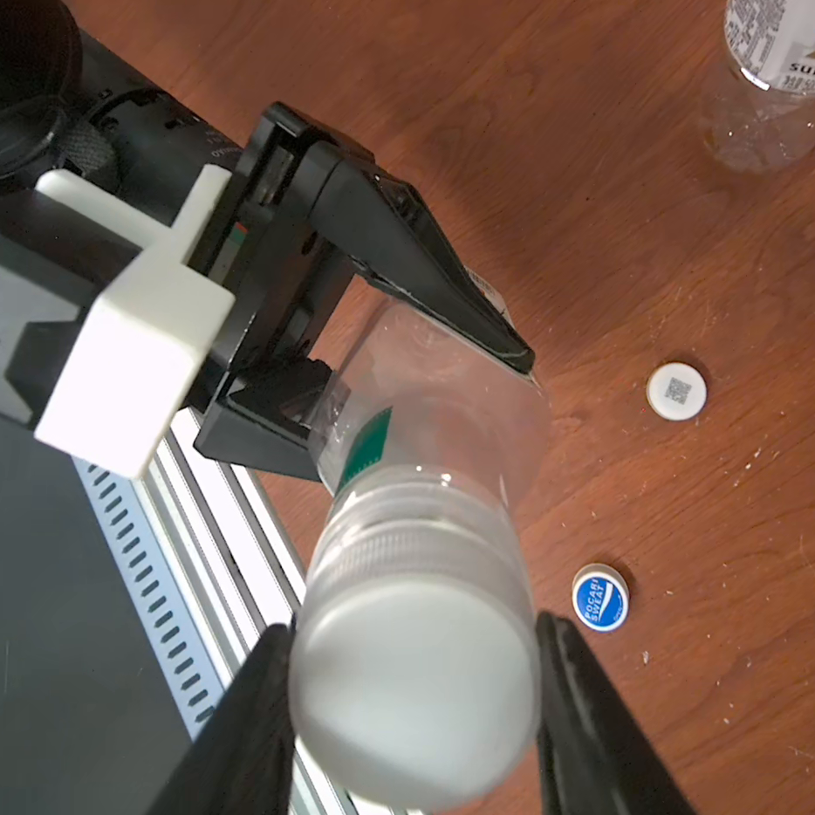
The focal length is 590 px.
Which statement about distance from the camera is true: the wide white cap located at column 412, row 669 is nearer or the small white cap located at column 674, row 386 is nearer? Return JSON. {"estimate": "the wide white cap is nearer"}
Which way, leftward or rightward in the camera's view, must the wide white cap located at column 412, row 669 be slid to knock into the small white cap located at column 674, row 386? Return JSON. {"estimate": "rightward"}
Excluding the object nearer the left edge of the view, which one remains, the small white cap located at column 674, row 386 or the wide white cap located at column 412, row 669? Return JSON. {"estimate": "the small white cap"}
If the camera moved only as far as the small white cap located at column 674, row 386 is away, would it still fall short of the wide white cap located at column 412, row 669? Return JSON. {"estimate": "no"}
